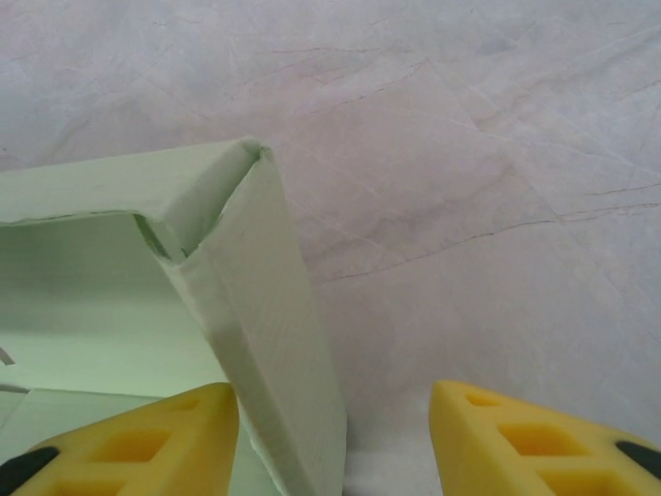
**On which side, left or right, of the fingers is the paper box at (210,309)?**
Left.

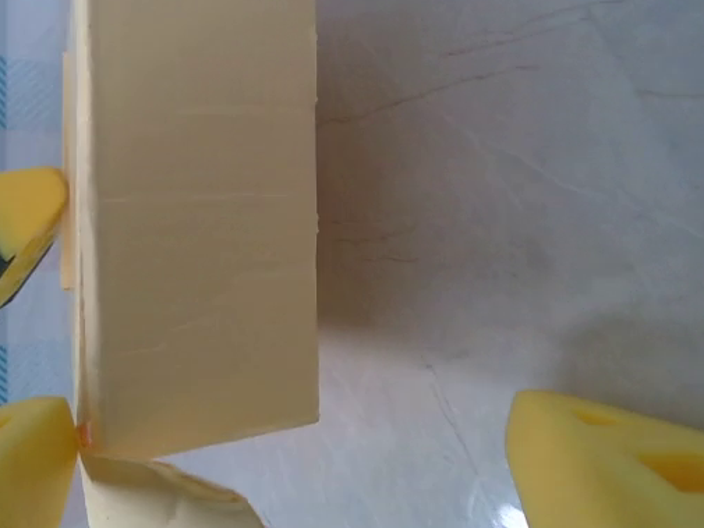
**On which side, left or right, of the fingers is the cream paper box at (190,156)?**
Left.

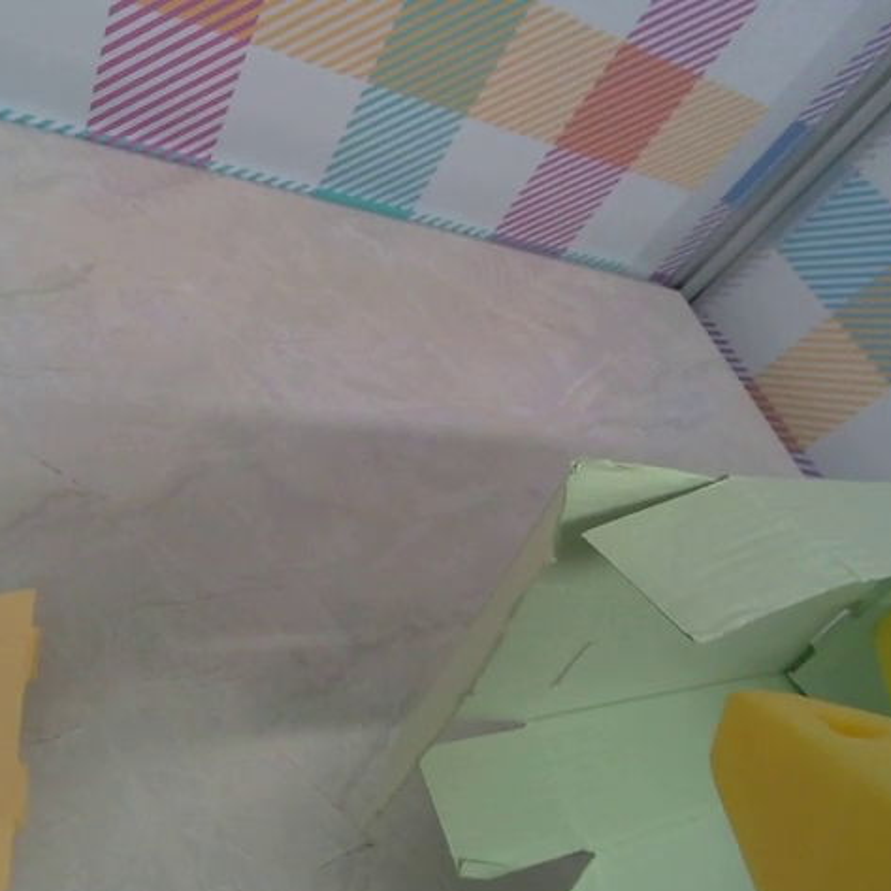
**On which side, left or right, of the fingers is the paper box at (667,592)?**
Right.

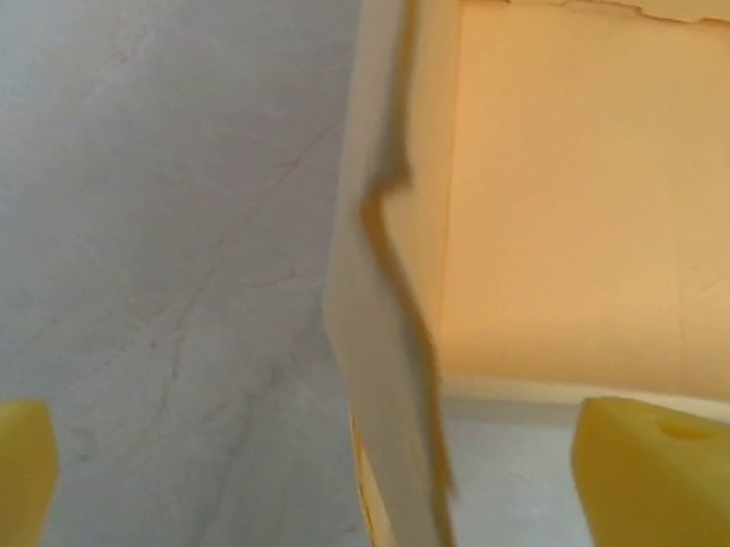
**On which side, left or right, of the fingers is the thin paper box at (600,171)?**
Right.

